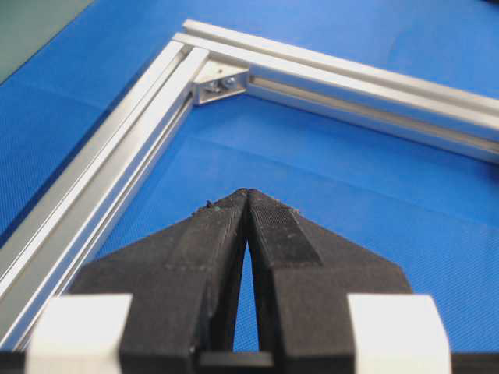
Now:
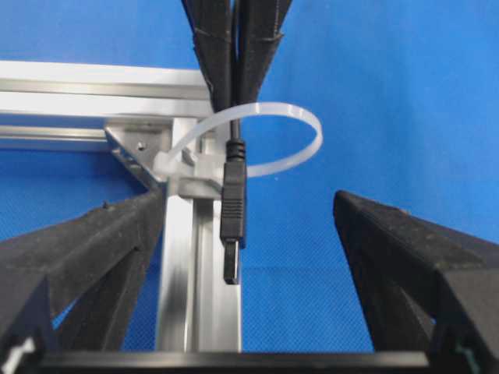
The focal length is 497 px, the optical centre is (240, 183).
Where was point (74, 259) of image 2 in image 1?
on the gripper
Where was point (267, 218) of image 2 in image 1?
out of view
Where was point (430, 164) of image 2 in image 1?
out of view
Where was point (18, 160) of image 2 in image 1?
[436, 153]
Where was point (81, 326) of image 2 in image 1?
on the gripper
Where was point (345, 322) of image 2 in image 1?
out of view
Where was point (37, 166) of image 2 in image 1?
[450, 161]
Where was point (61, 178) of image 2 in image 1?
[467, 172]
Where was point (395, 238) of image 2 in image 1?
on the gripper
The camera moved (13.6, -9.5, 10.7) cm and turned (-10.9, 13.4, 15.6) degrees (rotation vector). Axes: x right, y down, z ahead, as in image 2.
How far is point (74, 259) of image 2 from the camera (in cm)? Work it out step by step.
Match in image 1: it moves with the camera, so can't triangulate
Depth ≈ 9.0 cm
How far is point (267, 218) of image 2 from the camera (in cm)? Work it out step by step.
Match in image 1: out of view, so can't triangulate
Depth ≈ 22.6 cm
